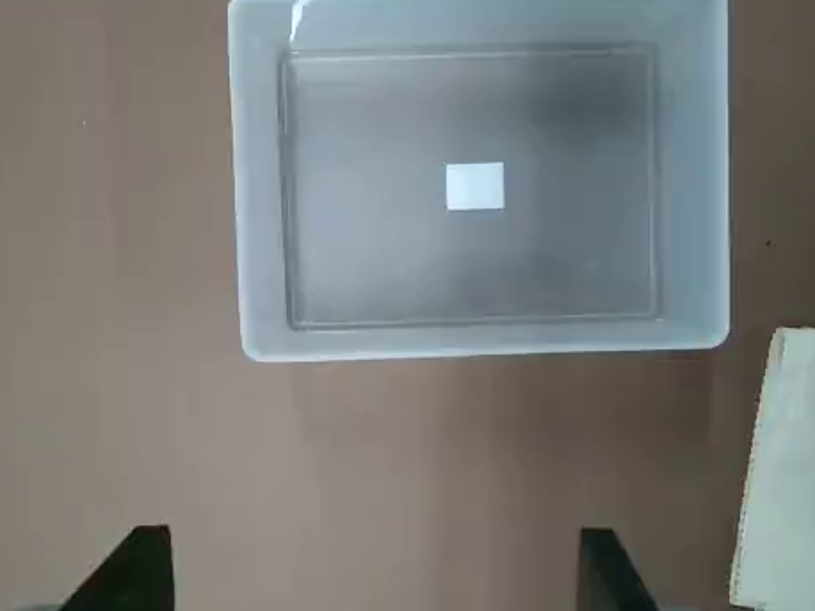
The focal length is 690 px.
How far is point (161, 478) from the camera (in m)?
0.563
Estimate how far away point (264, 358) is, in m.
0.456
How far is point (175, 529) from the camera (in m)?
0.566
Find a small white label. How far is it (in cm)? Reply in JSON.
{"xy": [474, 184], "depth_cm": 55.1}
